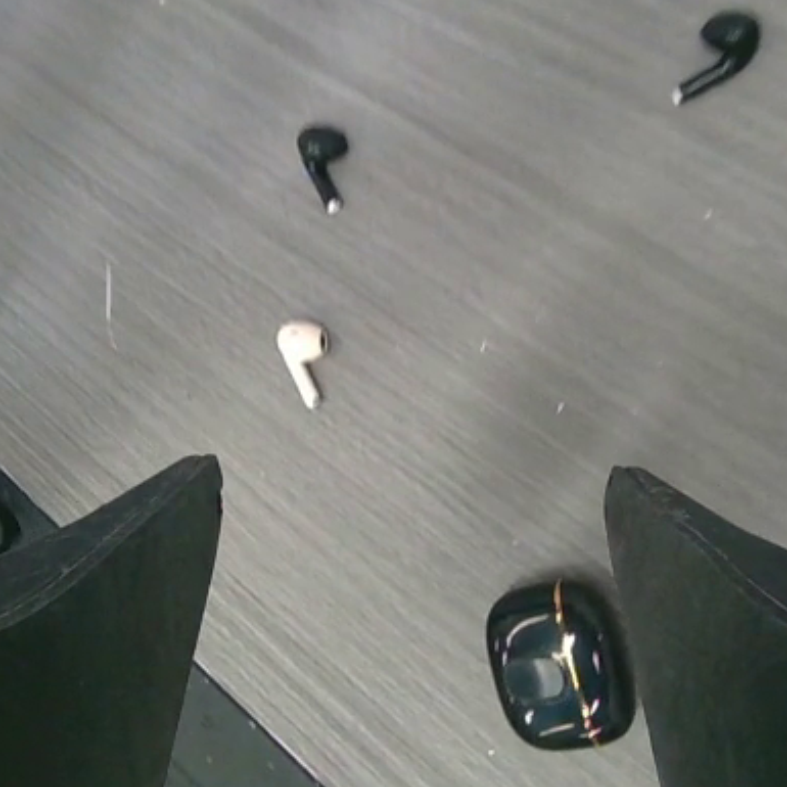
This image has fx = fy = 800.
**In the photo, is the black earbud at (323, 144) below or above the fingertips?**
above

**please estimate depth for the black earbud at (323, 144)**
29cm

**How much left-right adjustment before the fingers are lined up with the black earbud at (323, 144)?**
3cm to the left

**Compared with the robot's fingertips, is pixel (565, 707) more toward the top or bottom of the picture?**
bottom

